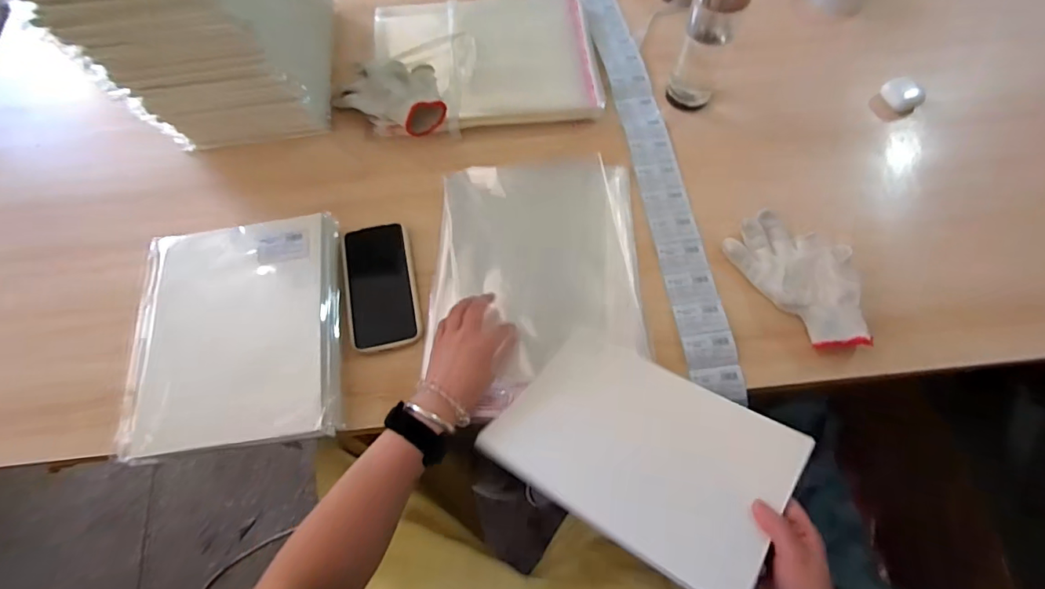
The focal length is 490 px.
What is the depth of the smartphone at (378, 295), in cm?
60.3
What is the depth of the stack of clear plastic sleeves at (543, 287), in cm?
61.4
